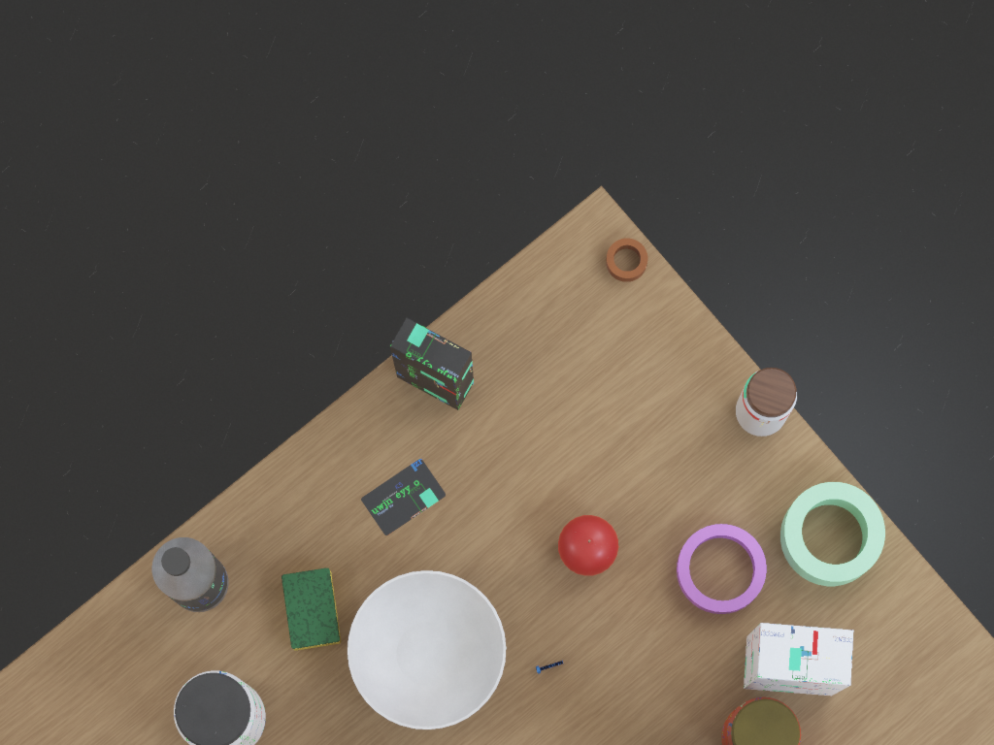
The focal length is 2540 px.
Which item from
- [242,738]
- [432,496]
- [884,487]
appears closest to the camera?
[242,738]

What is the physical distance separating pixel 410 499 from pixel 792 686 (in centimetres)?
49.6

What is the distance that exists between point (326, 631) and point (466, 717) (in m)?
0.192

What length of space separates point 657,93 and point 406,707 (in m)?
1.457

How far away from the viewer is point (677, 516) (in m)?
2.967

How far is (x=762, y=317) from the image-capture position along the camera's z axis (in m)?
3.977

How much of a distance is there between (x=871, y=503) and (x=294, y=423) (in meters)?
1.272

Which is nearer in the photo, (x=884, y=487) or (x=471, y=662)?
(x=471, y=662)

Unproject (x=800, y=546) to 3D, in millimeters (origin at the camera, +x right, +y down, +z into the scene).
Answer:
(347, 200, 2912)

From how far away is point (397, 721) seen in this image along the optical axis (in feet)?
9.397

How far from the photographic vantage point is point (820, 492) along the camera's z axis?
9.591 ft

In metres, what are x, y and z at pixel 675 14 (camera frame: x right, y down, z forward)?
(0.285, -0.575, 4.073)

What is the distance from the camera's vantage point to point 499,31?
4.070 meters

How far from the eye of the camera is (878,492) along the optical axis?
12.872 feet

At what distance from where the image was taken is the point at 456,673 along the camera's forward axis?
2929 mm

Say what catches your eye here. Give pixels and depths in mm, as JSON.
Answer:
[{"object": "bottle", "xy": [190, 574], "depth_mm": 2774}]

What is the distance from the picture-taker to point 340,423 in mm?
2991

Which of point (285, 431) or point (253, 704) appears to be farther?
point (285, 431)
